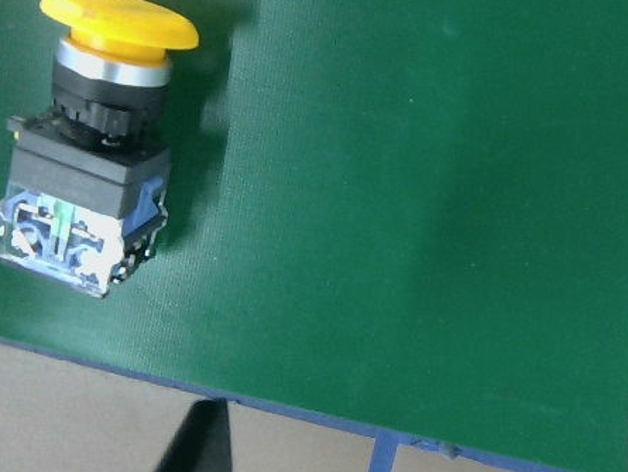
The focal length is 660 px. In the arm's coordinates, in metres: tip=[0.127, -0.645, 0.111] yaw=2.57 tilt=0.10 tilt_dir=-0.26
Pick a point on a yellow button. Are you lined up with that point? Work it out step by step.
Yellow button: at (127, 30)
Going straight down, the gripper lands at: (428, 340)
Error right in the picture ≈ -0.076 m
Error up in the picture ≈ 0.095 m
Picture right, in the arm's axes = (cos(yaw), sin(yaw)) = (cos(2.57), sin(2.57)) = (-0.841, 0.541)
Picture up, in the arm's axes = (-sin(yaw), cos(yaw)) = (-0.541, -0.841)
Move = error right × picture right + error up × picture up = -0.076 × (-0.841, 0.541) + 0.095 × (-0.541, -0.841) = (0.013, -0.121) m
Target = tip + move = (0.127, -0.645) + (0.013, -0.121) = (0.140, -0.766) m
Distance to move = √(0.013² + (-0.121)²) = 0.122 m
Lined up (within 0.02 m)? 0.122 ≥ 0.02, so no
